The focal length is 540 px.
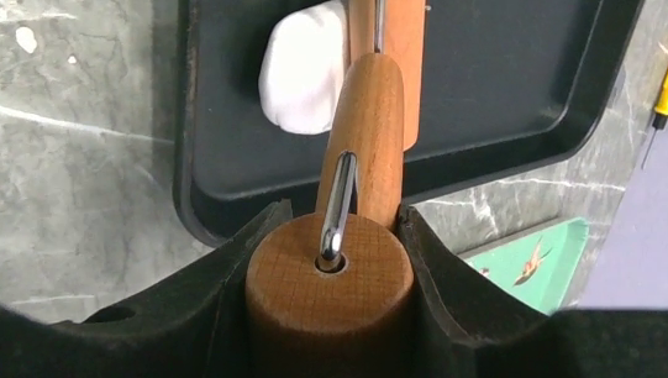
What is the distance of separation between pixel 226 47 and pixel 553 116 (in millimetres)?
291

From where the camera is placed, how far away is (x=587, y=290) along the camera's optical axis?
66.2cm

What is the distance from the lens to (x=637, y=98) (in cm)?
50.0

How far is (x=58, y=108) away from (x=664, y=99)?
0.548m

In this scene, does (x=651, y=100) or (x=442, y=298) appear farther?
(x=651, y=100)

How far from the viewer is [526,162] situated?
386mm

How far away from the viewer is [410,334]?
0.101 metres

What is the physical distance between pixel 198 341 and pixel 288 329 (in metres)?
0.021

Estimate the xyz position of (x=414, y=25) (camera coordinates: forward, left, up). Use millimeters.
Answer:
(205, -31, 64)

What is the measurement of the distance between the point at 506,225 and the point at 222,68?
0.308 meters

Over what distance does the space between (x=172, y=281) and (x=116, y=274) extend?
165mm

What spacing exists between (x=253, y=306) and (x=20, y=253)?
0.157 meters

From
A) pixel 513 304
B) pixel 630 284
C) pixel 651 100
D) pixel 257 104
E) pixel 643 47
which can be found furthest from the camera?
pixel 630 284

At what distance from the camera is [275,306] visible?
0.094 meters

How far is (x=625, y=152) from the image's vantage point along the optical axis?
0.540m

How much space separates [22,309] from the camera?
0.224 m

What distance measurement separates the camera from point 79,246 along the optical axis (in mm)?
225

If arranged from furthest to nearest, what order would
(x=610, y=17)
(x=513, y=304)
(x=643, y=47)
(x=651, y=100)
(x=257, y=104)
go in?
(x=651, y=100) → (x=643, y=47) → (x=610, y=17) → (x=257, y=104) → (x=513, y=304)

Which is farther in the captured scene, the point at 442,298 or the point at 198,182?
the point at 198,182

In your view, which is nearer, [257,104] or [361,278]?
[361,278]

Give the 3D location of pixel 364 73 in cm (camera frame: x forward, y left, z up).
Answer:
(17.0, -1.0, 3.7)

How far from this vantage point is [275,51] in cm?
21.3

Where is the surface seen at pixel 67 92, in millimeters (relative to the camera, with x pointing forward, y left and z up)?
(193, 95, 35)
